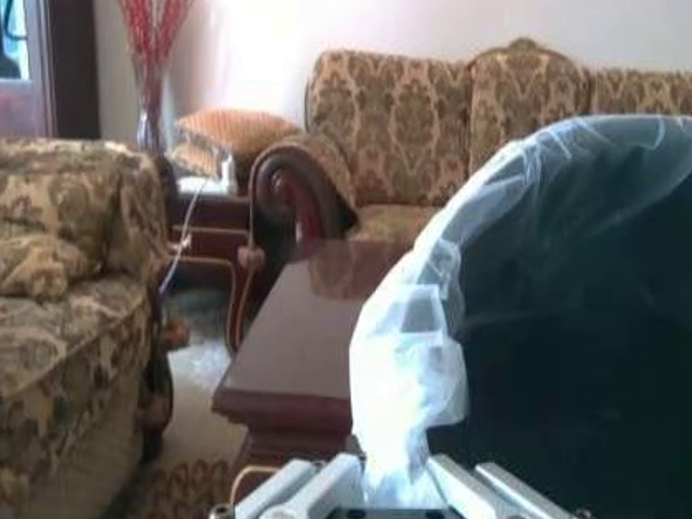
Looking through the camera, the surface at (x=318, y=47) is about 277.9 centimeters away.
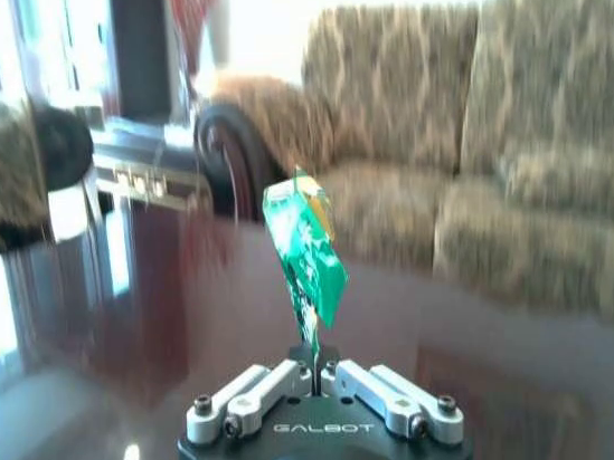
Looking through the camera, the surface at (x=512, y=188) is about 108.2 centimeters away.
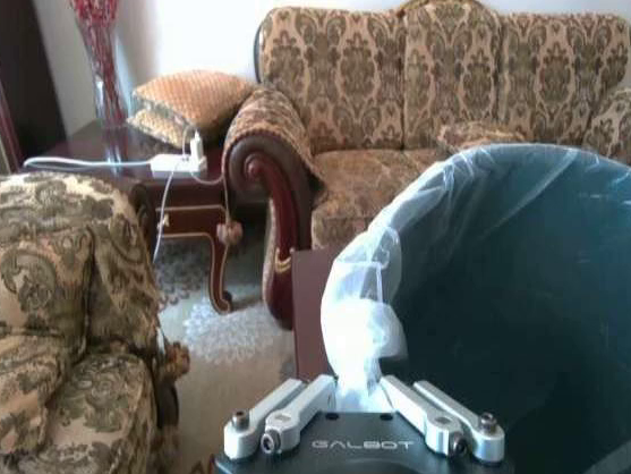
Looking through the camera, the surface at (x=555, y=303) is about 24.7 centimeters away.
